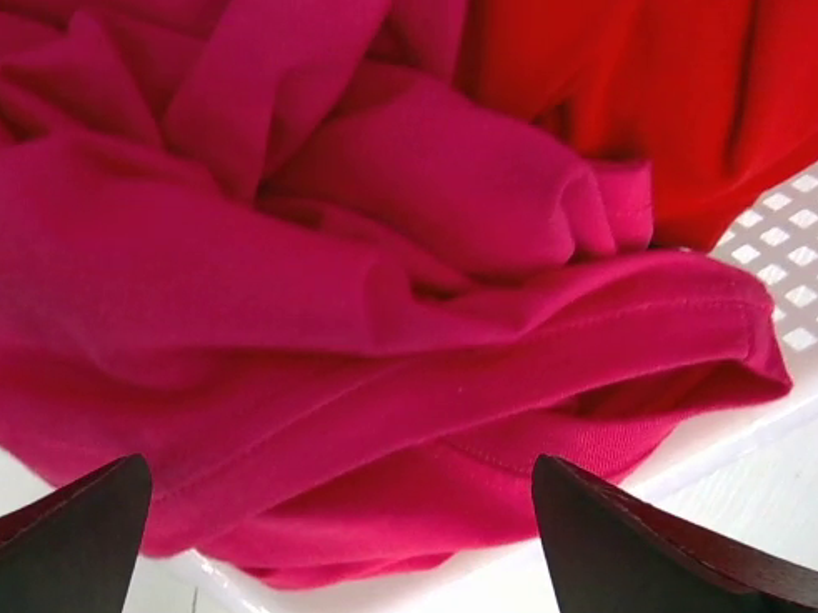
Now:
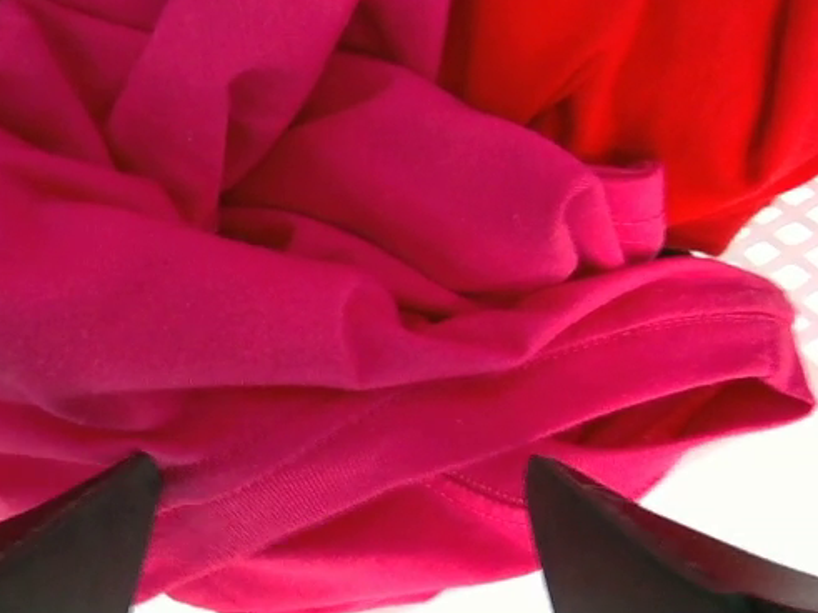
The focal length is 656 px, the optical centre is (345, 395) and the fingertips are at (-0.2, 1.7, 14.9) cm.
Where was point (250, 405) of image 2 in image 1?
[278, 366]
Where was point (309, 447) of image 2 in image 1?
[323, 407]
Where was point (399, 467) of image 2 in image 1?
[408, 427]
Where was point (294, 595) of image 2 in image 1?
[313, 551]
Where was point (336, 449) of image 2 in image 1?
[348, 411]
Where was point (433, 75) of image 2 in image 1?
[449, 79]
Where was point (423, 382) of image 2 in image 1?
[433, 352]
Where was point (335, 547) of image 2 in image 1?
[351, 505]
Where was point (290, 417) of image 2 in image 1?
[313, 378]
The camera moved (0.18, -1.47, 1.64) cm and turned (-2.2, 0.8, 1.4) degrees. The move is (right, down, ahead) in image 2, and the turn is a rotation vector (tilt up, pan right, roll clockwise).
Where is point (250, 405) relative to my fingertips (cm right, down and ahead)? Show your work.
Same point in image 1: (278, 366)
Lens distortion: small
With the camera's turn undone = (278, 366) rotated by (2.2, -0.8, -1.4) degrees = (268, 342)
Disparity in y = 342 - 405 = -63 px
Pixels from centre = 342 - 395 = -53 px
Depth = (focal length · move down - pixels from centre · move ahead) / disparity = (656 · (-1.47) - (-53) · 1.64) / (-63) = (-964.32 - (-86.92)) / (-63) = -877.4 / (-63) = 13.9 cm
Right of the camera = (x - centre x) · depth / focal length = (250 - 345) · 13.9 / 656 = -2.0 cm
Down from the camera = (y - centre y) · depth / focal length = (405 - 395) · 13.9 / 656 = 0.2 cm
From the fingertips = (right, down, depth) - fingertips = (-2.0, 0.2, 13.9) - (-0.2, 1.7, 14.9) = (-1.8, -1.5, -1.0) cm
Between the fingers? maybe
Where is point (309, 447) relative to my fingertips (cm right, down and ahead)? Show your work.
Same point in image 1: (323, 407)
Lens distortion: small
With the camera's turn undone = (323, 407) rotated by (2.2, -0.8, -1.4) degrees = (314, 382)
Disparity in y = 382 - 447 = -65 px
Pixels from centre = 382 - 395 = -13 px
Depth = (focal length · move down - pixels from centre · move ahead) / disparity = (656 · (-1.47) - (-13) · 1.64) / (-65) = (-964.32 - (-21.32)) / (-65) = -943 / (-65) = 14.5 cm
Right of the camera = (x - centre x) · depth / focal length = (309 - 345) · 14.5 / 656 = -0.8 cm
Down from the camera = (y - centre y) · depth / focal length = (447 - 395) · 14.5 / 656 = 1.1 cm
From the fingertips = (right, down, depth) - fingertips = (-0.8, 1.1, 14.5) - (-0.2, 1.7, 14.9) = (-0.6, -0.6, -0.4) cm
Between the fingers? yes
